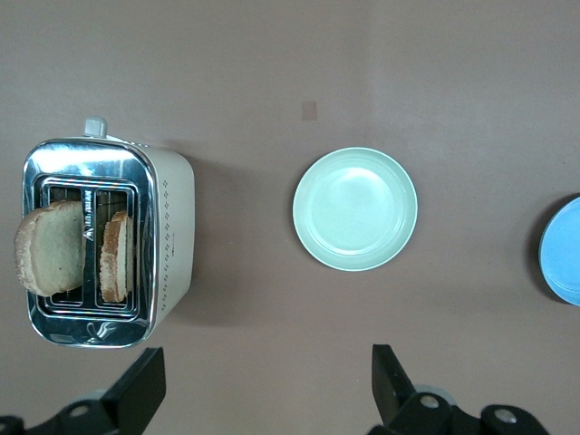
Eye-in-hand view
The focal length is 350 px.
where's the slice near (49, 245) relative to the fingertips? xyz in inches, axes x right, y up, z backward
Answer: (-10.0, 1.4, -8.4)
What are the components, in inches, of the vector that starts at the fingertips and ends at the toaster? Use camera axes x right, y up, z backward.
Answer: (-7.7, 4.6, -8.8)
